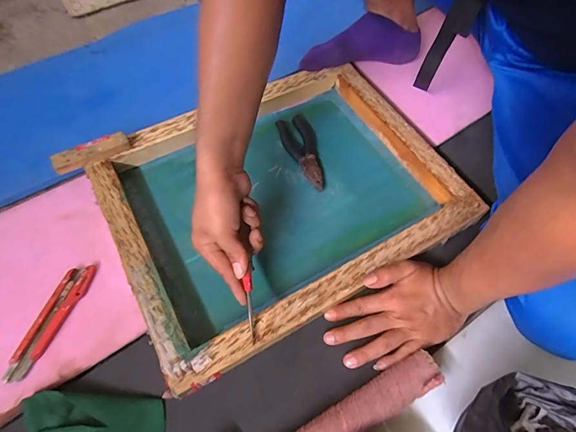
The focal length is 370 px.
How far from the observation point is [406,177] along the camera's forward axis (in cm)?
59.4

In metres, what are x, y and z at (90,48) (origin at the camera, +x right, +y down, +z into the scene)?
(-0.368, -0.313, 0.696)

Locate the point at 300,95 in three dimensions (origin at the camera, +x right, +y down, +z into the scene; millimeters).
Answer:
(22, -206, 640)

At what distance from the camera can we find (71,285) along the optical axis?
1.565ft

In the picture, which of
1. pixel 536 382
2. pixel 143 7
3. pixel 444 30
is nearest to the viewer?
pixel 536 382

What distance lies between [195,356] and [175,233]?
0.609 ft

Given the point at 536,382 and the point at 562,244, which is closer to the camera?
the point at 562,244

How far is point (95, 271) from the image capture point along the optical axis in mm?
494

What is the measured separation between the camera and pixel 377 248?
0.494 metres

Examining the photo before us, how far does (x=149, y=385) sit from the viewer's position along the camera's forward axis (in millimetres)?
434

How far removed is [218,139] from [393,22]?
1.375 feet

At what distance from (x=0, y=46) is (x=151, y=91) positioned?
1.072 ft

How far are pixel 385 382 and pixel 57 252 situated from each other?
453 millimetres

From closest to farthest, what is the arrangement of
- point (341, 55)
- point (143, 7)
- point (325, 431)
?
point (325, 431) < point (341, 55) < point (143, 7)

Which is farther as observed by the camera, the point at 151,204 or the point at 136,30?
the point at 136,30

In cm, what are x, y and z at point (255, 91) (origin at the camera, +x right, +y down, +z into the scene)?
(-4.0, -14.9, 44.9)

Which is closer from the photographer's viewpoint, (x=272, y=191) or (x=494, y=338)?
(x=494, y=338)

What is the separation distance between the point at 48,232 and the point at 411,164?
1.775 feet

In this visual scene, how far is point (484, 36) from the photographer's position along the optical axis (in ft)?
1.728

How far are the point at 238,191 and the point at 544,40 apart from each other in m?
0.397

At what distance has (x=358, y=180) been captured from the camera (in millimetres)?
596

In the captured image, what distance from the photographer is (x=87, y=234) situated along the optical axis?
52.1 centimetres

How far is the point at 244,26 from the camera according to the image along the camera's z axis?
1.363ft
